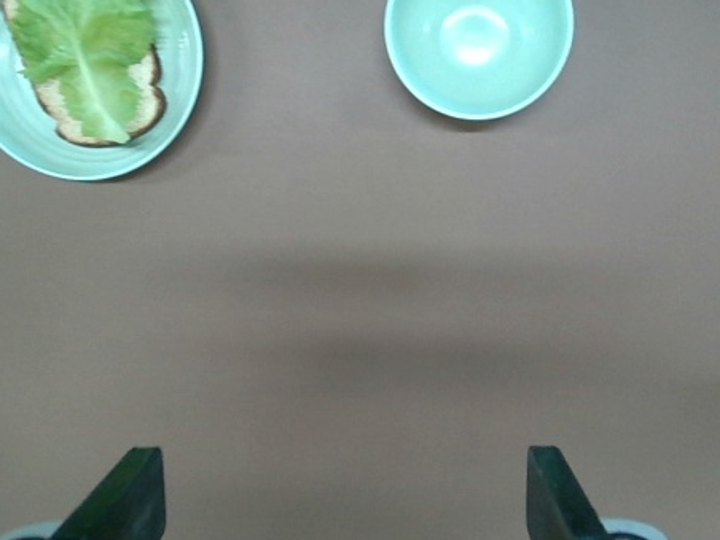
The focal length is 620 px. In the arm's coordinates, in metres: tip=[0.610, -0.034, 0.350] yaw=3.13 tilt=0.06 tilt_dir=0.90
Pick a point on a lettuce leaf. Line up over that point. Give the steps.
Lettuce leaf: pixel (82, 27)
Spot straight below the gripper: (390, 241)
Offset right in the image ≈ -0.232 m
Offset up in the image ≈ 0.176 m
Image right, in the arm's axes = (cos(yaw), sin(yaw)) = (cos(3.13), sin(3.13)) = (-1.000, 0.012)
Image up, in the arm's axes = (-sin(yaw), cos(yaw)) = (-0.012, -1.000)
Move = offset right * image right + offset up * image up = -0.232 * (-1.000, 0.012) + 0.176 * (-0.012, -1.000) = (0.230, -0.179) m
New position = tip + move = (0.610, -0.034) + (0.230, -0.179) = (0.840, -0.213) m
Distance to move = sqrt(0.230^2 + (-0.179)^2) = 0.291 m
Lined up before moving (within 0.02 m)? 0.291 >= 0.02, so no
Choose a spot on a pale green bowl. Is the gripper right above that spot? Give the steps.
Pale green bowl: pixel (478, 16)
Spot straight below the gripper: (390, 241)
Offset right in the image ≈ 0.074 m
Offset up in the image ≈ 0.179 m
Image right, in the arm's axes = (cos(yaw), sin(yaw)) = (cos(3.13), sin(3.13)) = (-1.000, 0.012)
Image up, in the arm's axes = (-sin(yaw), cos(yaw)) = (-0.012, -1.000)
Move = offset right * image right + offset up * image up = 0.074 * (-1.000, 0.012) + 0.179 * (-0.012, -1.000) = (-0.076, -0.178) m
New position = tip + move = (0.610, -0.034) + (-0.076, -0.178) = (0.534, -0.212) m
Distance to move = sqrt((-0.076)^2 + (-0.178)^2) = 0.194 m
Lined up (within 0.02 m)? 0.194 >= 0.02, so no
